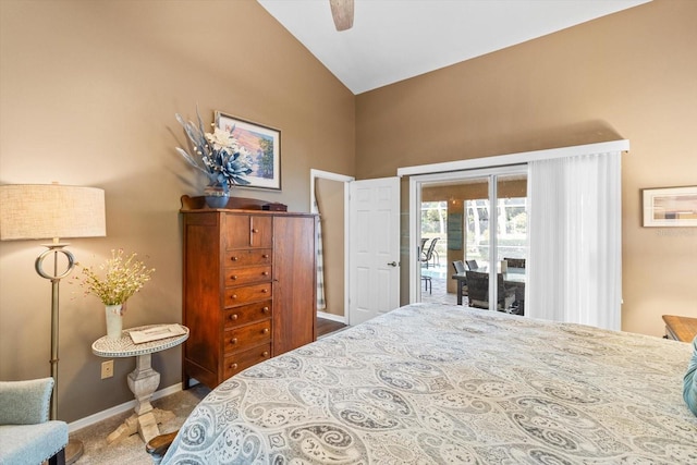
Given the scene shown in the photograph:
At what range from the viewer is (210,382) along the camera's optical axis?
2.43 meters

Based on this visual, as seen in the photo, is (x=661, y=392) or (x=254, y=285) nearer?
(x=661, y=392)

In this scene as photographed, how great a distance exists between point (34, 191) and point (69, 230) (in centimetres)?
25

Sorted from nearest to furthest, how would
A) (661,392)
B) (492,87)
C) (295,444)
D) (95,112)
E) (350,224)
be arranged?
(295,444) < (661,392) < (95,112) < (492,87) < (350,224)

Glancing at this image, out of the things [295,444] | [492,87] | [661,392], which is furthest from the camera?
[492,87]

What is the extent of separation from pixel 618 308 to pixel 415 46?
3.33 metres

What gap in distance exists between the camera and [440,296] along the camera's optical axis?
4051 mm

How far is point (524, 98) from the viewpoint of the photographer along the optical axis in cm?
335

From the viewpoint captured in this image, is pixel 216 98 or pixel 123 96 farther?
pixel 216 98

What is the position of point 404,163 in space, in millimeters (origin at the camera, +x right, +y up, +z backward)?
(745, 911, -4188)

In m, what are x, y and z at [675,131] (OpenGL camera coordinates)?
(2.75, 0.85, -2.65)

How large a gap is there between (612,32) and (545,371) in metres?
3.32

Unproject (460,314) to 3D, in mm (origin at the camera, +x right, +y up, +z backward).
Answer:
(760, -556, -2146)

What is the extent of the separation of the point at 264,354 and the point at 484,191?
295cm

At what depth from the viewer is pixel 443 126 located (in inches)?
153

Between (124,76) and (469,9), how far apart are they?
10.1 ft

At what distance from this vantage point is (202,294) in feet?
8.25

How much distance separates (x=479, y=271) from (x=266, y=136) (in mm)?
2889

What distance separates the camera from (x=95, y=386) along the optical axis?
7.39 feet

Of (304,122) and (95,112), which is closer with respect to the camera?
(95,112)

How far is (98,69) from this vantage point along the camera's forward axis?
224 cm

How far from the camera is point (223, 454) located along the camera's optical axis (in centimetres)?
93

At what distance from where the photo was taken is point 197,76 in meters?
2.81
